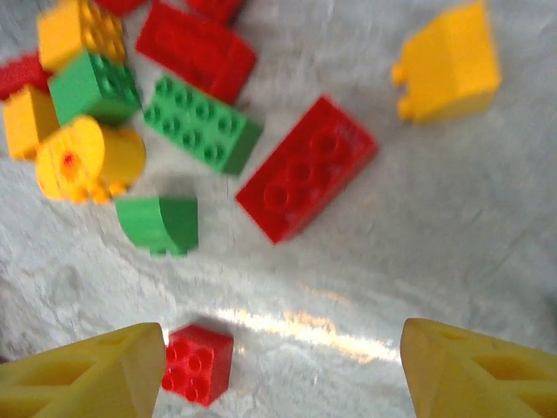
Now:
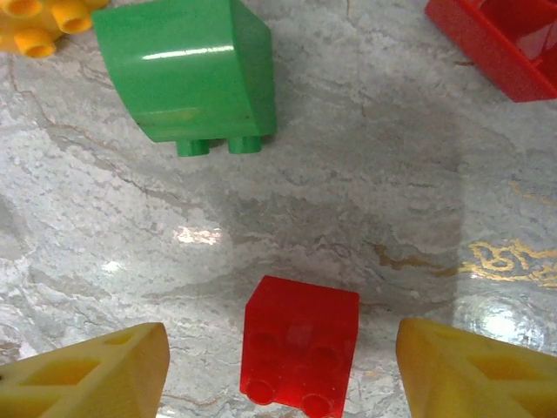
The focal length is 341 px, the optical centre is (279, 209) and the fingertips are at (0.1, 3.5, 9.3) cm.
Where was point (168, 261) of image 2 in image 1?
[145, 310]
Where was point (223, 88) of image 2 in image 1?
[159, 228]
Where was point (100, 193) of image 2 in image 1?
[119, 270]
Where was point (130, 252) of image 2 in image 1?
[128, 304]
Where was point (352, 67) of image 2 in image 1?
[229, 219]
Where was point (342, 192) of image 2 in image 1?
[225, 279]
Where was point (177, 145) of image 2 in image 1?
[149, 250]
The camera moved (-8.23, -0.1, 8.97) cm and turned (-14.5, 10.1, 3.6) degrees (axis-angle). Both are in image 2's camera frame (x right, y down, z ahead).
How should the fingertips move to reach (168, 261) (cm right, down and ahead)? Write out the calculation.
In image 1: (145, 310)
Lens distortion: small
Corrected for the turn = (145, 310) rotated by (14.5, -10.1, -3.6) degrees = (82, 236)
Parallax in x = 82 - 168 = -86 px
Pixels from centre = 82 - 279 = -197 px
Depth = (focal length * move right - pixels from centre * move ahead) / parallax = (341 * (-8.23) - (-197) * 8.97) / (-86) = (-2806.43 - (-1767.09)) / (-86) = -1039.34 / (-86) = 12.1 cm
Right of the camera = (x - centre x) * depth / focal length = (168 - 279) * 12.1 / 341 = -3.9 cm
Down from the camera = (y - centre y) * depth / focal length = (261 - 209) * 12.1 / 341 = 1.8 cm
Offset = (right, down, depth) - fingertips = (-3.9, 1.8, 12.1) - (0.1, 3.5, 9.3) = (-4.0, -1.7, 2.8) cm
Between the fingers? no
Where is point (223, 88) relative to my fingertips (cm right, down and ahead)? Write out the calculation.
In image 1: (159, 228)
Lens distortion: small
Corrected for the turn = (159, 228) rotated by (14.5, -10.1, -3.6) degrees = (82, 149)
Parallax in x = 82 - 223 = -141 px
Pixels from centre = 82 - 279 = -197 px
Depth = (focal length * move right - pixels from centre * move ahead) / parallax = (341 * (-8.23) - (-197) * 8.97) / (-141) = (-2806.43 - (-1767.09)) / (-141) = -1039.34 / (-141) = 7.4 cm
Right of the camera = (x - centre x) * depth / focal length = (223 - 279) * 7.4 / 341 = -1.2 cm
Down from the camera = (y - centre y) * depth / focal length = (88 - 209) * 7.4 / 341 = -2.6 cm
Offset = (right, down, depth) - fingertips = (-1.2, -2.6, 7.4) - (0.1, 3.5, 9.3) = (-1.3, -6.1, -1.9) cm
Between the fingers? no
